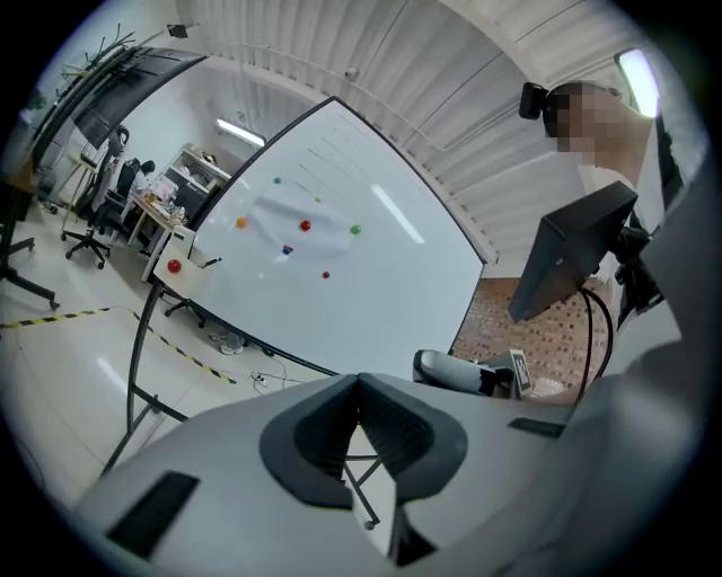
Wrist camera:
<question>Is it point 271,234 or point 403,149 that's farther from the camera?</question>
<answer>point 403,149</answer>
<question>Which one is closer to the lens, point 460,176 or point 324,317, in this image?</question>
<answer>point 324,317</answer>
<question>I want to know how far point 438,167 is from the camera.</question>
<answer>171.2 centimetres</answer>
<question>Estimate the real-world distance between point 460,176 and point 452,330.</question>
<answer>183.1 centimetres</answer>
<question>Any idea how far point 438,167 is from point 271,234?</question>
<answer>214.5 centimetres</answer>
